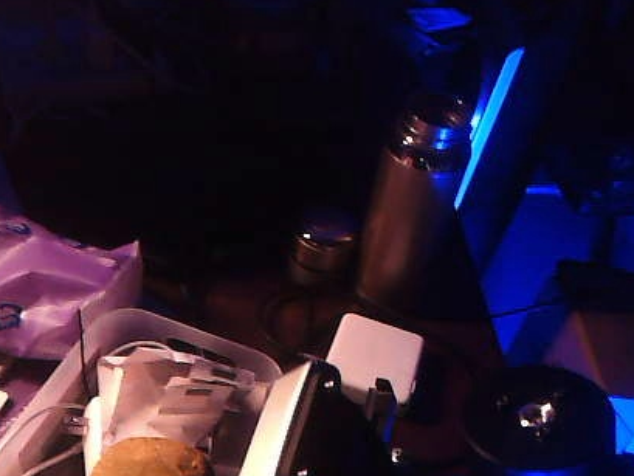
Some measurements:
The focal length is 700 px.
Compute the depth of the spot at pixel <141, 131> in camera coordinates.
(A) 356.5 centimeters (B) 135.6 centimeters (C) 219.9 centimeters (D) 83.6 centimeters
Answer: (D) 83.6 centimeters
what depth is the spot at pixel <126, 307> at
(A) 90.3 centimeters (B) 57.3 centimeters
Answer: (B) 57.3 centimeters
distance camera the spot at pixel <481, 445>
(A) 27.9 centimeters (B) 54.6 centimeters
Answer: (A) 27.9 centimeters
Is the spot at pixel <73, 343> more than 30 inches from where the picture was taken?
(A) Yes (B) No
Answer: (B) No
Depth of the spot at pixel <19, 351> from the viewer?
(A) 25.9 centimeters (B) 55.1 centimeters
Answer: (B) 55.1 centimeters
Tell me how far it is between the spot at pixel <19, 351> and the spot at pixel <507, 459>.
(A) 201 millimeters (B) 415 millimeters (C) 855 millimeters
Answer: (B) 415 millimeters
